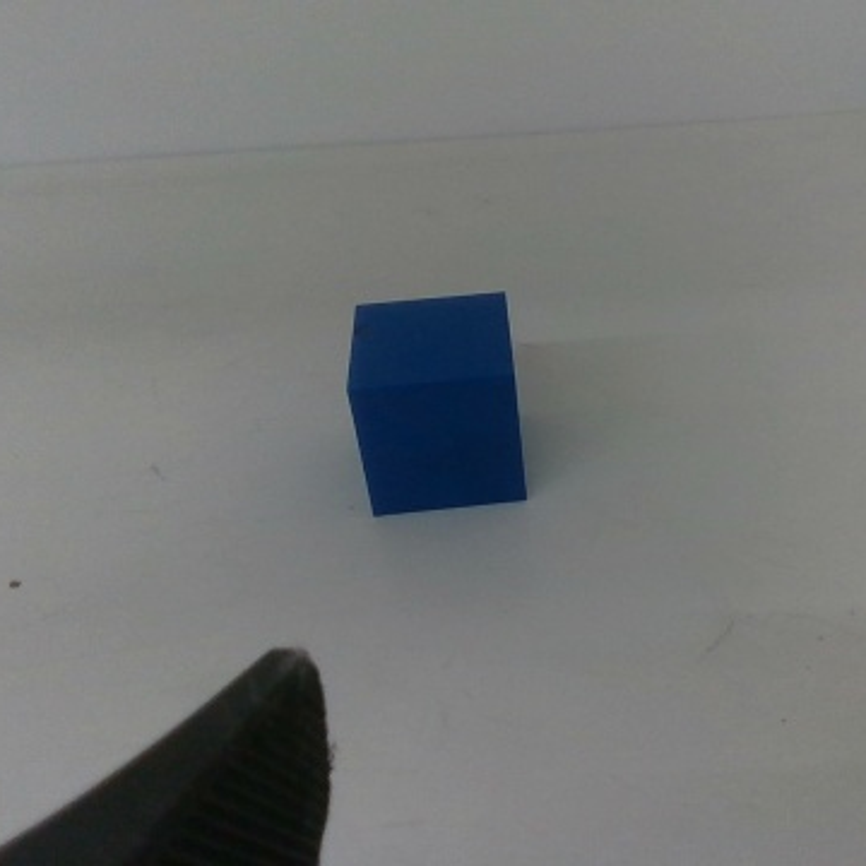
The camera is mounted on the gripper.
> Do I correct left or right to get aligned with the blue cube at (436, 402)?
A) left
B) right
A)
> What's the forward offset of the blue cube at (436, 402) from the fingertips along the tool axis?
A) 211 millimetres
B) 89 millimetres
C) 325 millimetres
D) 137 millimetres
A)
